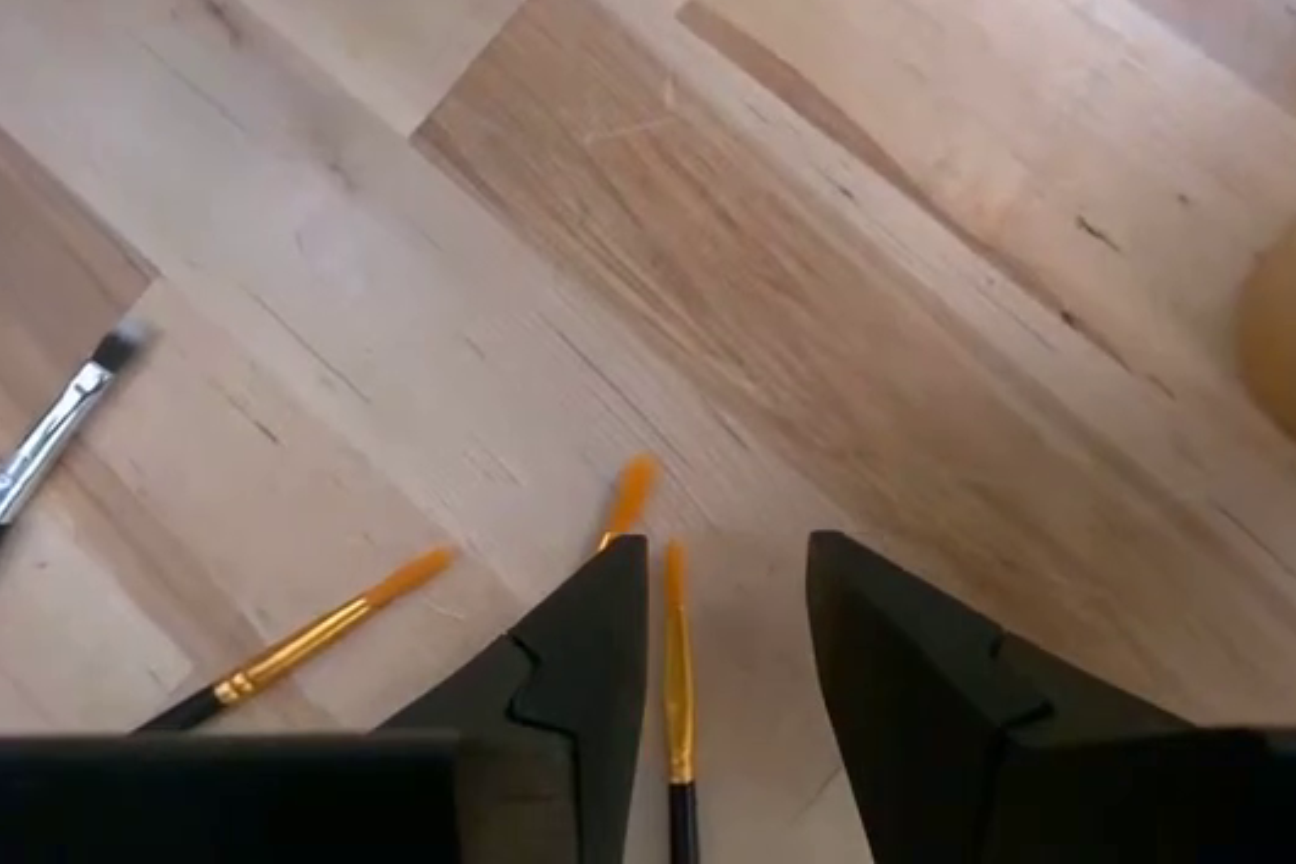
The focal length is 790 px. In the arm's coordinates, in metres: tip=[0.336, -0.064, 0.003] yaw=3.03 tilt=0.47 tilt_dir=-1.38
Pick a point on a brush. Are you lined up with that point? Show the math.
Brush: pixel (674, 657)
Going straight down, the gripper lands at: (746, 550)
Error right in the image: about -0.010 m
Error up in the image: about -0.016 m
Image right, in the arm's axes = (cos(yaw), sin(yaw)) = (cos(3.03), sin(3.03)) = (-0.994, 0.111)
Image up, in the arm's axes = (-sin(yaw), cos(yaw)) = (-0.111, -0.994)
Move = error right * image right + error up * image up = -0.010 * (-0.994, 0.111) + (-0.016) * (-0.111, -0.994) = (0.012, 0.015) m
New position = tip + move = (0.336, -0.064) + (0.012, 0.015) = (0.348, -0.049) m
Distance to move = sqrt(0.012^2 + 0.015^2) = 0.019 m
Lined up (within 0.02 m)? 0.019 < 0.02, so yes
